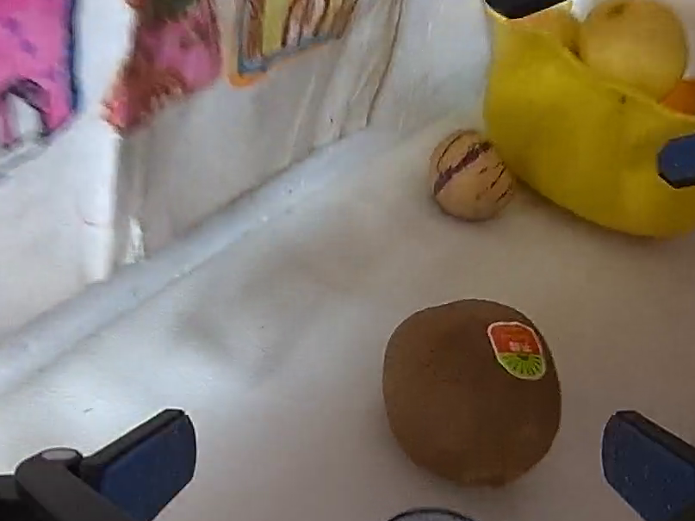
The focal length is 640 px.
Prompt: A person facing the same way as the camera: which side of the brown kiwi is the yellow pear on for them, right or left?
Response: Right.

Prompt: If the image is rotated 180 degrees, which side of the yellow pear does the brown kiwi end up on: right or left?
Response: Right.

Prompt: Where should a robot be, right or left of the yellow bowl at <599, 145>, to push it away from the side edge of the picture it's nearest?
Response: Right.

